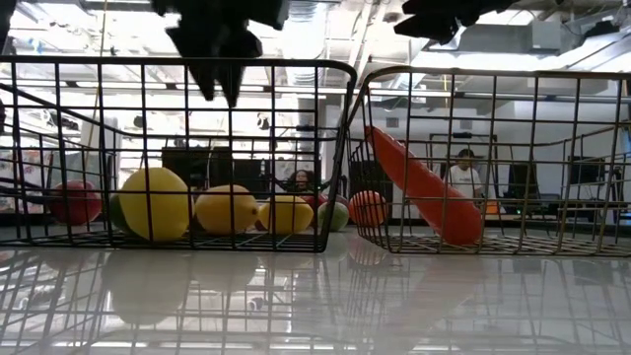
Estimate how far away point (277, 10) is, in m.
0.348
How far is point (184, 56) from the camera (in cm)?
33.4
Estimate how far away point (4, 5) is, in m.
0.387
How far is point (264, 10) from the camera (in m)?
0.346
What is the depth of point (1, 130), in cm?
39.7
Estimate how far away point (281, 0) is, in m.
0.347
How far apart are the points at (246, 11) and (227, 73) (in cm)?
8.4
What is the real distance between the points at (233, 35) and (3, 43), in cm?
27.8
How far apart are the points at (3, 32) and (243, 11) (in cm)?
29.9
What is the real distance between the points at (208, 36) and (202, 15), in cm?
2.3
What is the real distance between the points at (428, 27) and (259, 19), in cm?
24.1
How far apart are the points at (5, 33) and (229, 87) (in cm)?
27.6
